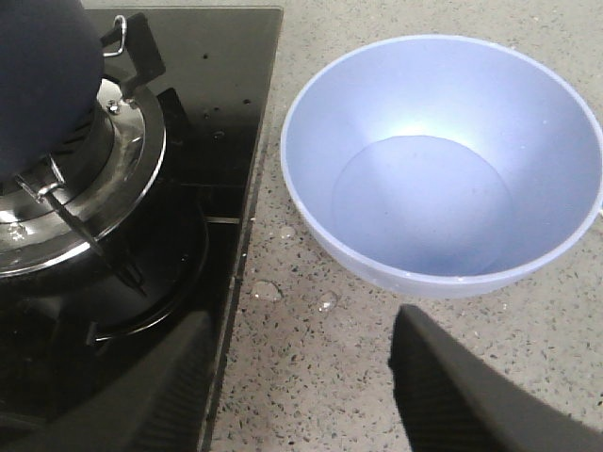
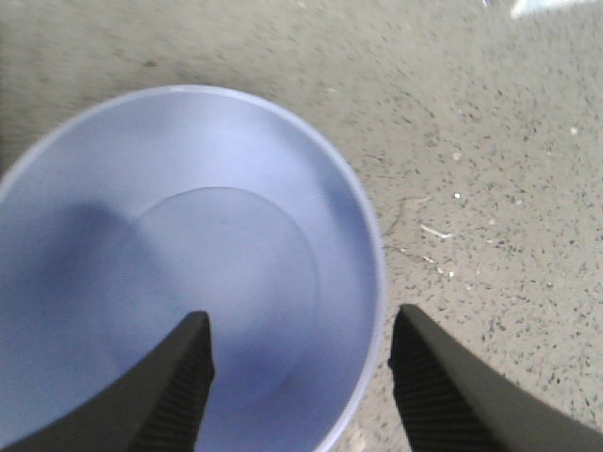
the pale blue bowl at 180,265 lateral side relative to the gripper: left
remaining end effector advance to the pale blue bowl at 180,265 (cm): 10.5
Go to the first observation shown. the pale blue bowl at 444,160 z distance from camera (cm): 29.0
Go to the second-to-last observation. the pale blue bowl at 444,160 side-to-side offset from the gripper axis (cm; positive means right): 8.9
